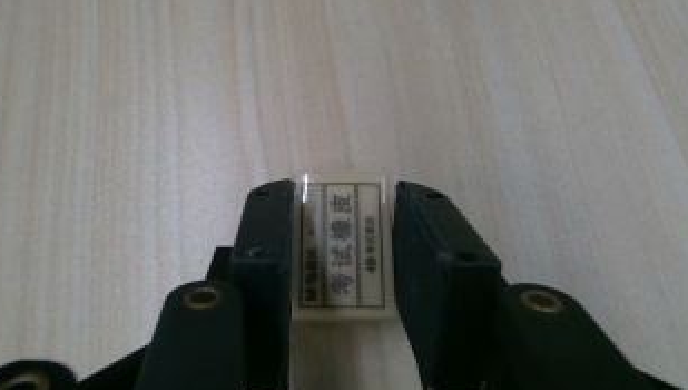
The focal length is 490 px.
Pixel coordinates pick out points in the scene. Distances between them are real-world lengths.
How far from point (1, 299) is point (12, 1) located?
95 mm

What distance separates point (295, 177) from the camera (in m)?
0.125

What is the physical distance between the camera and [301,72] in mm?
135

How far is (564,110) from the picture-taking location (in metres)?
0.133

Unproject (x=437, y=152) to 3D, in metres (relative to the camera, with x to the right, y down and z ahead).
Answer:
(0.024, -0.011, 0.128)

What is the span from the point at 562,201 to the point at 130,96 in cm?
11.8

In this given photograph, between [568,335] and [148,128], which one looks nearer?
[568,335]

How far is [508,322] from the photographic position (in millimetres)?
68

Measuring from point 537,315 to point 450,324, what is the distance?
0.47 inches

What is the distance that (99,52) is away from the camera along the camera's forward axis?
13.6 centimetres

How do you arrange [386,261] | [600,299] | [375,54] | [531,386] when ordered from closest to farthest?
[531,386]
[386,261]
[600,299]
[375,54]

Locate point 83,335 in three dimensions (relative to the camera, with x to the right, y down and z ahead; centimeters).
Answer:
(-6.2, 3.4, 11.0)

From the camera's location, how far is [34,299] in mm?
112

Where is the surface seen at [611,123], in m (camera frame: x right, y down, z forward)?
(0.069, -0.019, 0.132)

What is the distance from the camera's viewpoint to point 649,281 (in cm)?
11.9

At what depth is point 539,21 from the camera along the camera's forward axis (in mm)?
142

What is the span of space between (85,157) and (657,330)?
14.6cm

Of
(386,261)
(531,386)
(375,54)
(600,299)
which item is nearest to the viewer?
(531,386)

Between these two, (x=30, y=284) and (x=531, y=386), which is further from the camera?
(x=30, y=284)

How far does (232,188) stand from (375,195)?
44 millimetres

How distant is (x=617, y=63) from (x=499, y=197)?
0.053 metres

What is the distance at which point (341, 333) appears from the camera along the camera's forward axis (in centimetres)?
10.6
